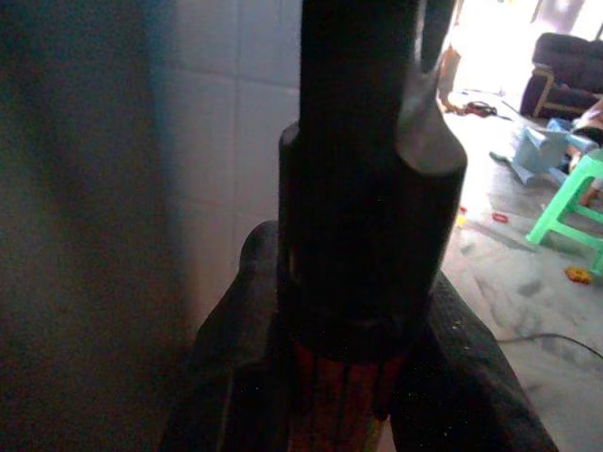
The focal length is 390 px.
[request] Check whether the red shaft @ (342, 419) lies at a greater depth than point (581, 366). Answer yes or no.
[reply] No
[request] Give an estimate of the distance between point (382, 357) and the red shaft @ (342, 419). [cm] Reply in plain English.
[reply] The vector from point (382, 357) to the red shaft @ (342, 419) has a length of 1.8 cm.
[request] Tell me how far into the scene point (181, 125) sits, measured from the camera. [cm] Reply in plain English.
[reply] From the viewpoint of this photo, point (181, 125) is 63.4 cm away.
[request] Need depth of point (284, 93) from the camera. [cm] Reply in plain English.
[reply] Point (284, 93) appears at a camera distance of 56.6 cm.
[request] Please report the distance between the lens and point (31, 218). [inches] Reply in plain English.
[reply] Point (31, 218) has a depth from the camera of 14.6 in.
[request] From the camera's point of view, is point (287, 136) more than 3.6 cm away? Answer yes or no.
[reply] Yes
